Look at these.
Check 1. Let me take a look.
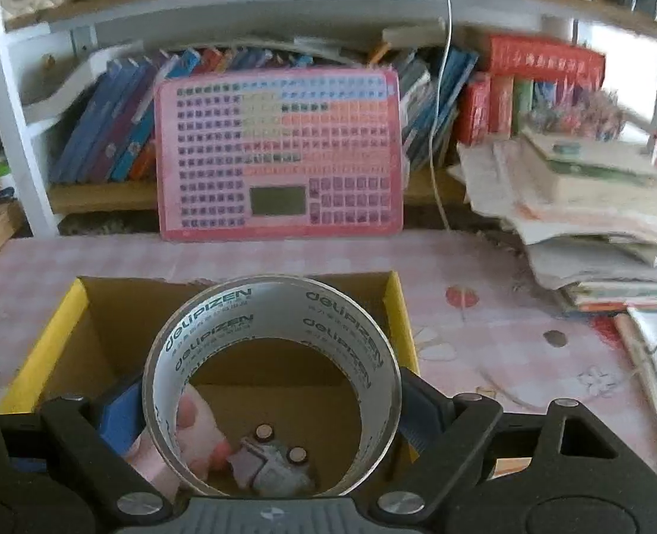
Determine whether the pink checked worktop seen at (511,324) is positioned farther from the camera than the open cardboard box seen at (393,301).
yes
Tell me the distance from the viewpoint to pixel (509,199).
approx. 46.1 cm
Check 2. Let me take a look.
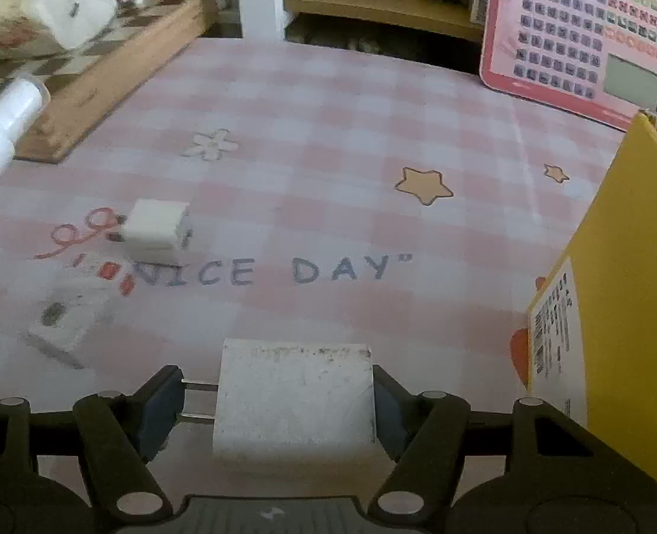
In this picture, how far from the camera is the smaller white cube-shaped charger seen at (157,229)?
approx. 19.8 cm
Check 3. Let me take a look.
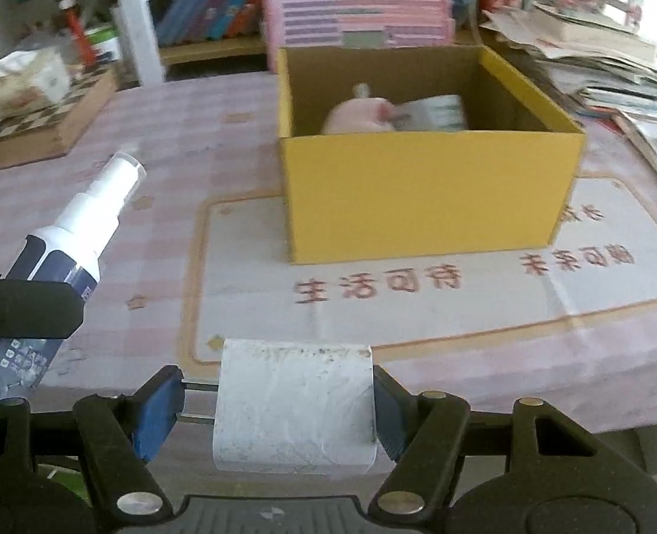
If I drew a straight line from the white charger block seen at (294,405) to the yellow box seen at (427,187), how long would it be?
approx. 23.6 cm
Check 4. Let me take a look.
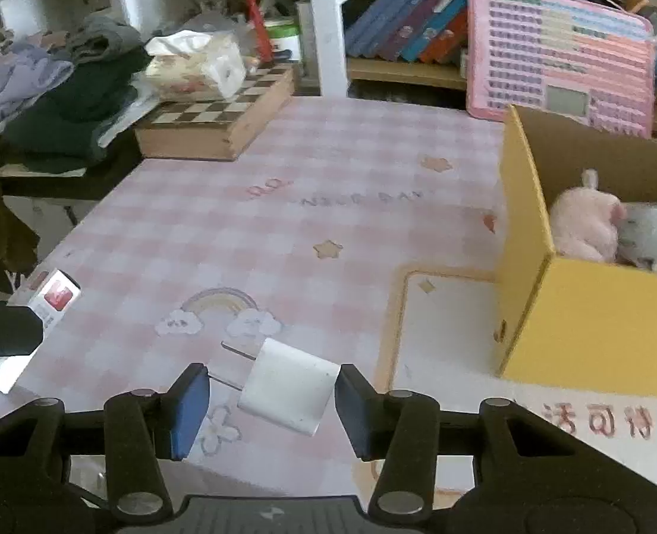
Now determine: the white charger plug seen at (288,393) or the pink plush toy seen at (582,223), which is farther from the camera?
the pink plush toy
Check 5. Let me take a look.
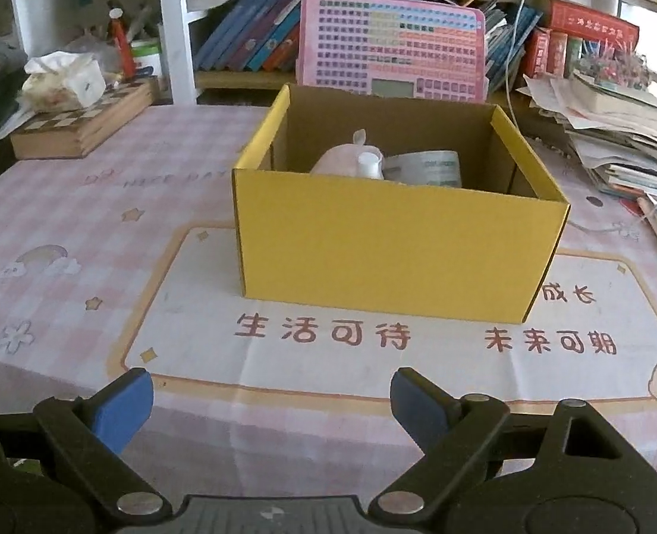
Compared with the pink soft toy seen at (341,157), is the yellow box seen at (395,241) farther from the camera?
no
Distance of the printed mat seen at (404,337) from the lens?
approx. 34.0 cm
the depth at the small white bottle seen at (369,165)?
approx. 28.1 cm
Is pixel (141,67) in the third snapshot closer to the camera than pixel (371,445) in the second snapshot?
no
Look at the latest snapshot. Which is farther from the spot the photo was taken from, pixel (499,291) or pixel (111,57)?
pixel (111,57)
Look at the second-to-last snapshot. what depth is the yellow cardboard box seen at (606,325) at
approx. 23.8 cm
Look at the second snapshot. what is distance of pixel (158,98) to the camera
approx. 32.7 cm
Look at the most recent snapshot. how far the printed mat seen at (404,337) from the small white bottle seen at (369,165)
approx. 13.7 cm
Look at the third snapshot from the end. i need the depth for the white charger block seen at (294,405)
approx. 12.3 cm
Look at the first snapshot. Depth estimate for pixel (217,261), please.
approx. 52.7 cm
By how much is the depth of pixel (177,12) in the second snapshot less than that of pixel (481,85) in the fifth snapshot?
32.1 cm
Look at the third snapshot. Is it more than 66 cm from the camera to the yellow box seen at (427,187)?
no
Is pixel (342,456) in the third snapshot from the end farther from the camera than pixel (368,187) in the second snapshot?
no
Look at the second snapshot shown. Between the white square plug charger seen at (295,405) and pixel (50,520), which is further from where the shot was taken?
the white square plug charger seen at (295,405)
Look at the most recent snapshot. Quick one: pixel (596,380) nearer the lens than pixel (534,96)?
yes
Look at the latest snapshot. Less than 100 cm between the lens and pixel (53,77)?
yes
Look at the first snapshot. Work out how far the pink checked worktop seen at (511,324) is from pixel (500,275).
approx. 8.6 cm
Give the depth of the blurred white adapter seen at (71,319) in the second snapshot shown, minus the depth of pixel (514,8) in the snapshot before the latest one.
-37.0 cm
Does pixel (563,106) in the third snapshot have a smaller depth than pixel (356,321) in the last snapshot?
no
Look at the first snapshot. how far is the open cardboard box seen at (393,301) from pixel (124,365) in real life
approx. 23.2 cm
